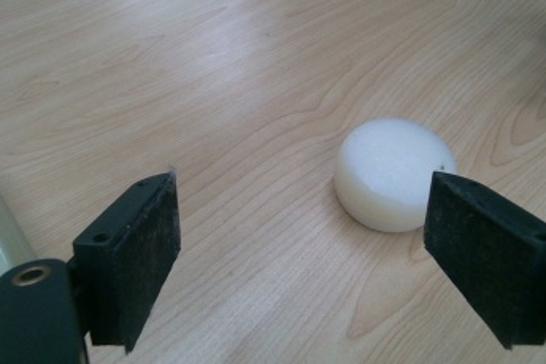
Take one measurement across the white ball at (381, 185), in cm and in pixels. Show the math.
Actual span ≈ 6.6 cm
Edge pixels: (359, 221), (419, 126)
Span in pixels = sqrt((419 - 359)^2 + (221 - 126)^2) = 112 px
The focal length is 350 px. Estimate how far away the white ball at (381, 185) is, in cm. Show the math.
Depth = focal length * actual span / span in pixels = 350 * 6.6 / 112 = 20.6 cm
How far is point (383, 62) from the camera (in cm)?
29.2
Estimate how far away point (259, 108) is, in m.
0.26
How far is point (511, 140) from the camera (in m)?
0.24
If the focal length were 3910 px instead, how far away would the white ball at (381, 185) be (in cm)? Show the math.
Depth = focal length * actual span / span in pixels = 3910 * 6.6 / 112 = 230.4 cm
